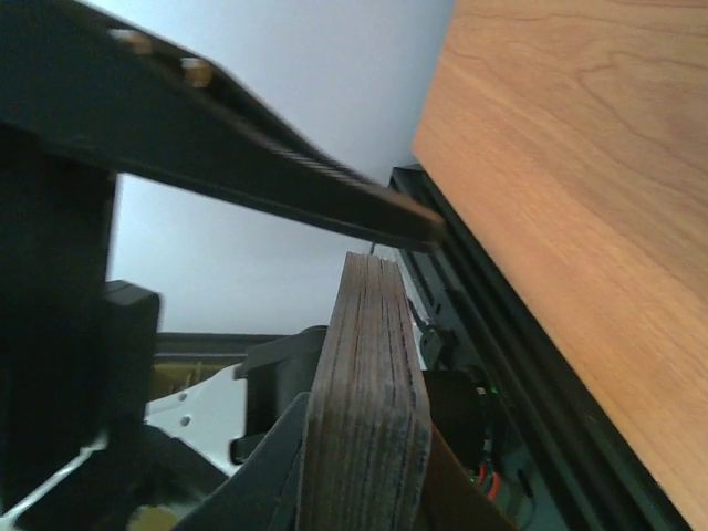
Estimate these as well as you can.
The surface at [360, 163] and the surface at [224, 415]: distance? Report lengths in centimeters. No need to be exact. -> 33
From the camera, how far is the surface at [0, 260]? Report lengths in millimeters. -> 82
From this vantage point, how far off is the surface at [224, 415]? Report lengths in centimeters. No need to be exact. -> 23
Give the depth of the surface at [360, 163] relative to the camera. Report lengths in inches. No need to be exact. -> 19
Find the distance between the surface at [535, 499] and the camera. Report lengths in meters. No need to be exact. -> 0.22
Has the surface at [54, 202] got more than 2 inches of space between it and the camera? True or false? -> True.
